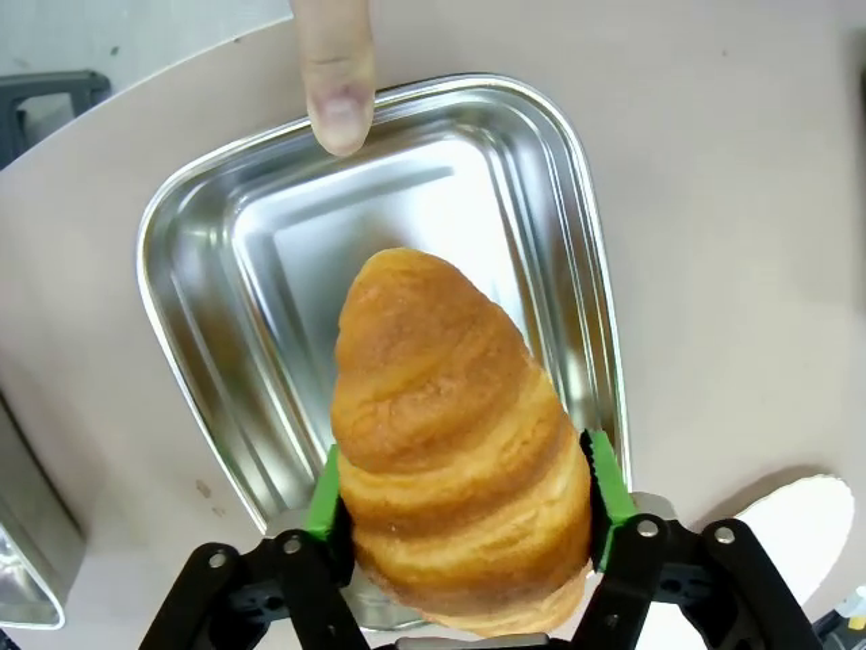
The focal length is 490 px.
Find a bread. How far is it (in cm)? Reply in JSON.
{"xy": [464, 473], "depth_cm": 9.8}
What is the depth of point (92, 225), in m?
0.160
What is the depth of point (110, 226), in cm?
16.2
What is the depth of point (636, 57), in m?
0.161
